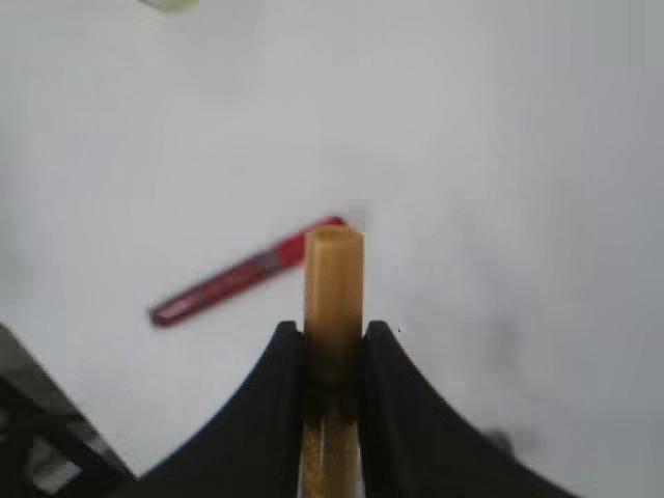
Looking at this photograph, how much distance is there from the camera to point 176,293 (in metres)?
0.29

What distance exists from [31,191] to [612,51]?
1.117 feet

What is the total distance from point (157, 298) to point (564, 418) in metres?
0.22

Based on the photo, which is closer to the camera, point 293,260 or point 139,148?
point 293,260

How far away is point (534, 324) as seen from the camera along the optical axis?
207mm

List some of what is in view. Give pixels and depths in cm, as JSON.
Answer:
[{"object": "gold stick", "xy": [334, 280], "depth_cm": 10.4}]

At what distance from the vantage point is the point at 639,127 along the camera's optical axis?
187 millimetres

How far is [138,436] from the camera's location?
310 millimetres

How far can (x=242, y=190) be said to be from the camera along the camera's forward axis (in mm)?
265

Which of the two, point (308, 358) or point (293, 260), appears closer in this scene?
point (308, 358)

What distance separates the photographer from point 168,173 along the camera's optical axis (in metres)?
0.29

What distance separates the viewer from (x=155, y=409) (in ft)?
0.99

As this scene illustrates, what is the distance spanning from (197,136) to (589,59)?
18.9 cm

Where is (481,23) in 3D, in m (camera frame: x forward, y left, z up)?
(0.207, -0.060, 0.083)

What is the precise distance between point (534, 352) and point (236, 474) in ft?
0.57

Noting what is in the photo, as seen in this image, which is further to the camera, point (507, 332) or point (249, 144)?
point (249, 144)

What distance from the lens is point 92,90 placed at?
307 mm

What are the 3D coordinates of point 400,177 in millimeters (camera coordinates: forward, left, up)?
(228, -30, 23)
